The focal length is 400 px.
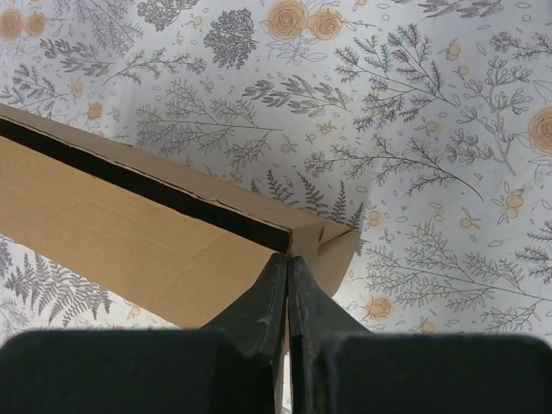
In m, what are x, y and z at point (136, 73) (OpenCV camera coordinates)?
(-0.154, -0.147, 0.443)

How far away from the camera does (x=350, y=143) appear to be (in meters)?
0.37

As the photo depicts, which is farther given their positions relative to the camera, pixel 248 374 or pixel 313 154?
pixel 313 154

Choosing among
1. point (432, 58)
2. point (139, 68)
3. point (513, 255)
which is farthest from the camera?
point (139, 68)

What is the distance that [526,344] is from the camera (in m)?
0.03

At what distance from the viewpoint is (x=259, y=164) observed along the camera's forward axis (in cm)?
39.6

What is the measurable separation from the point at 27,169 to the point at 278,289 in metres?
0.21

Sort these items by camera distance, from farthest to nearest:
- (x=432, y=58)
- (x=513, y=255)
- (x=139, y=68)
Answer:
1. (x=139, y=68)
2. (x=432, y=58)
3. (x=513, y=255)

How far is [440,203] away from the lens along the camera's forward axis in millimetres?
342

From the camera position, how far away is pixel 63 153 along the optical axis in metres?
0.26

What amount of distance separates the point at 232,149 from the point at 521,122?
263 mm

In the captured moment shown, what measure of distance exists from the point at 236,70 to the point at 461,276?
0.29 metres

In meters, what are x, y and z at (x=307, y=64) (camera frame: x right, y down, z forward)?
(0.031, -0.138, 0.384)

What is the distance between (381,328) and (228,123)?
0.25 metres

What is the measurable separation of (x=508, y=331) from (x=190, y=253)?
280 mm

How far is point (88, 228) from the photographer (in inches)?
8.97

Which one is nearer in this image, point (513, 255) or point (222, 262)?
point (222, 262)

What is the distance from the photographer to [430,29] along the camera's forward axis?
350 millimetres

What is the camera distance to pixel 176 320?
0.21m

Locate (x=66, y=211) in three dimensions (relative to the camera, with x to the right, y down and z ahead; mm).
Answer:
(-121, 3, 233)

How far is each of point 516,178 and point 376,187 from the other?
11.6 cm

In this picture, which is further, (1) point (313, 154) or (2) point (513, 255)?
(1) point (313, 154)

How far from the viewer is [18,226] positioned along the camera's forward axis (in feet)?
0.81
